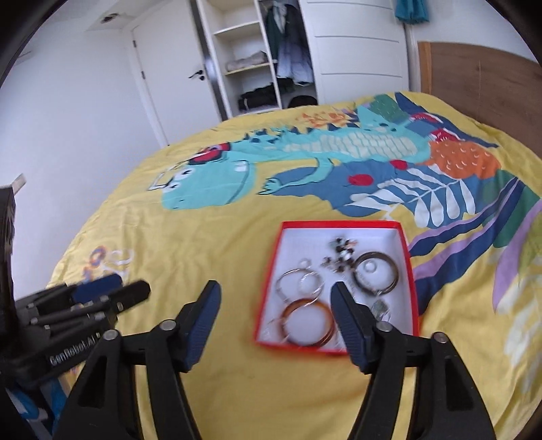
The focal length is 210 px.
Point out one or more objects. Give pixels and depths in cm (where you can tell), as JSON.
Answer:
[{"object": "open wardrobe", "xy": [257, 64], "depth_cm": 117.9}, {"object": "dark bangle", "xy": [393, 270]}, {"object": "white door", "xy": [169, 78], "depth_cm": 149.6}, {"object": "amber bangle", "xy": [291, 307]}]

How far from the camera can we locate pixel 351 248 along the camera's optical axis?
32.4 cm

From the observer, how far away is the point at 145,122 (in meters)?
1.824

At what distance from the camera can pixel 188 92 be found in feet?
5.246

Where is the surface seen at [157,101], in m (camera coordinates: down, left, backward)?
(-1.445, 1.323, -1.718)

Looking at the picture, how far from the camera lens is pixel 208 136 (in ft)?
3.317

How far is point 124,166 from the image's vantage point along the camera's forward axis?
1601mm

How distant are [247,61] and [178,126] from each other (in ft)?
3.751

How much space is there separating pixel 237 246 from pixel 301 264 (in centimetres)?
12.9

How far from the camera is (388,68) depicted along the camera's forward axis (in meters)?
0.997

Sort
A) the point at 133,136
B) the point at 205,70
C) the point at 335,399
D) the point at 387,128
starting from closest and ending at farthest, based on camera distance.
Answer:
1. the point at 335,399
2. the point at 387,128
3. the point at 205,70
4. the point at 133,136

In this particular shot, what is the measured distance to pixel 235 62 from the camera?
1.247 meters

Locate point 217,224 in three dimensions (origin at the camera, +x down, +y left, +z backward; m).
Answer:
(-0.014, 0.128, -0.445)

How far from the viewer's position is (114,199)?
760mm

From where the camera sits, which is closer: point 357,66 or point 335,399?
point 335,399

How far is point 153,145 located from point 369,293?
8.561 feet

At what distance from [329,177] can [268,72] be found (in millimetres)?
1554

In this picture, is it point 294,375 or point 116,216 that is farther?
point 116,216
